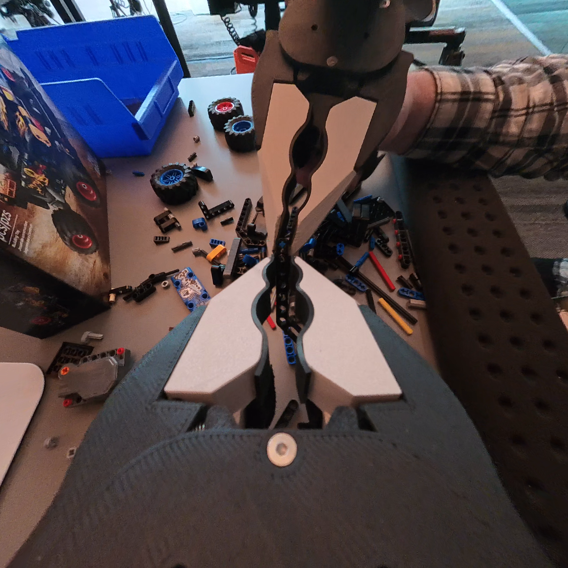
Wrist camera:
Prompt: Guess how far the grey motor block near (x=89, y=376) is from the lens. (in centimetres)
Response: 19.3 centimetres from the camera.

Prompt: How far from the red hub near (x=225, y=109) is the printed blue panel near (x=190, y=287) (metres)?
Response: Estimated: 0.311 metres.

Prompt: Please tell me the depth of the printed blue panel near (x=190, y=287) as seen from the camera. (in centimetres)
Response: It's roughly 24.4 centimetres from the lens.

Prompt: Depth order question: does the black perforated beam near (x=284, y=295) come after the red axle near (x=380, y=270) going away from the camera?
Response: no

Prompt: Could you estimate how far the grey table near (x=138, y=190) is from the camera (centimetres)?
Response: Maybe 33.5 centimetres.

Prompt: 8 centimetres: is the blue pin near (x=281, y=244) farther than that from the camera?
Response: yes

